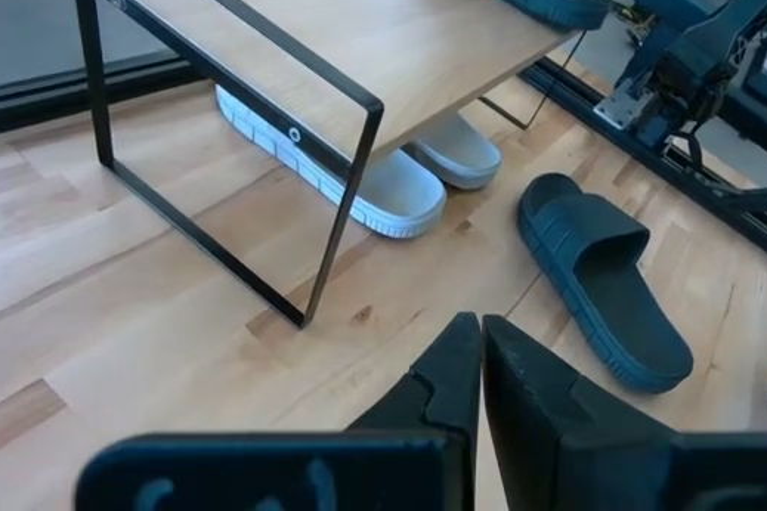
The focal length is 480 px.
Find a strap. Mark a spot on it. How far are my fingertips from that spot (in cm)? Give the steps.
Where the fingertips would meet: pixel (481, 333), depth ≈ 11.0 cm
Strap: pixel (578, 222), depth ≈ 43.2 cm
Forward = object depth - fingertip depth = 43.2 - 11.0 = 32.2 cm
Right of the fingertips ≈ 11.8 cm
Down from the fingertips ≈ -4.4 cm
Straight-line distance = √(forward² + right² + down²) = √(32.2² + 11.8² + (-4.4)²) = 34.6 cm
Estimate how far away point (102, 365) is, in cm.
27.4
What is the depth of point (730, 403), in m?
0.433
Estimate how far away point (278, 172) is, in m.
0.418
